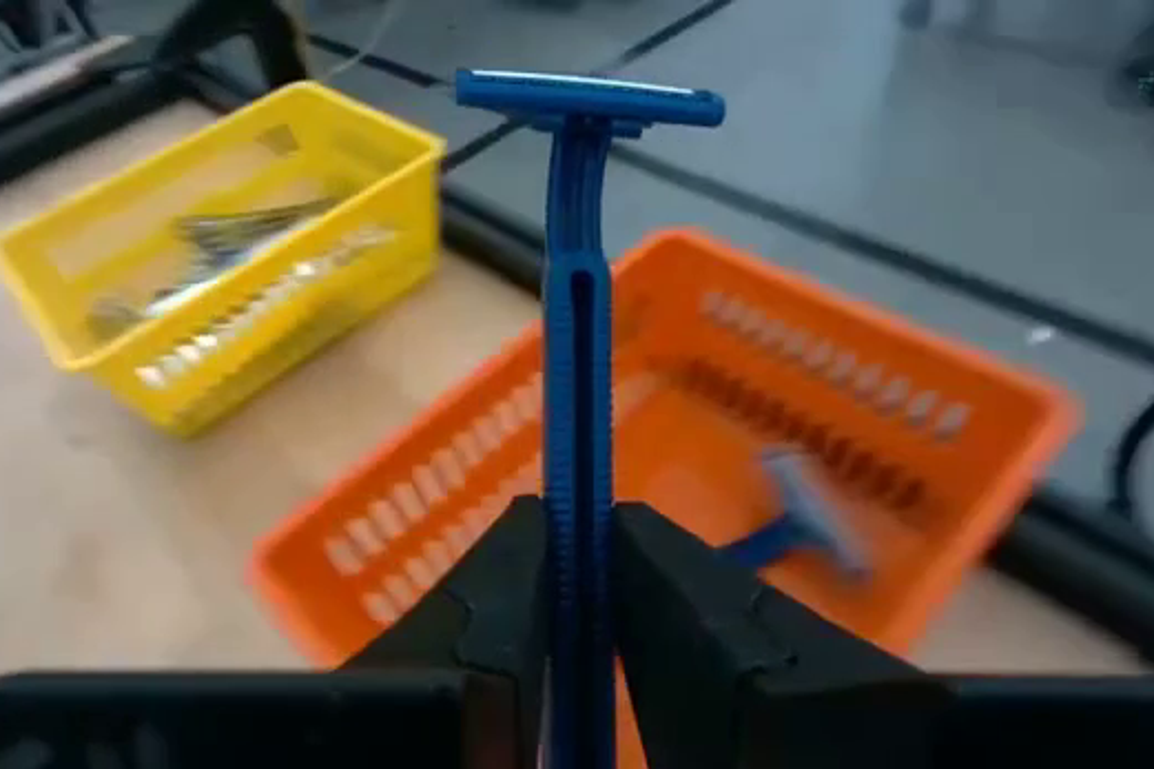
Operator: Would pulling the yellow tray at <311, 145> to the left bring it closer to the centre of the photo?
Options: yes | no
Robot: no
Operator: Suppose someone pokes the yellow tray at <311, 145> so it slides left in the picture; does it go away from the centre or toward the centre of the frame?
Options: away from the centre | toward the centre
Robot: away from the centre
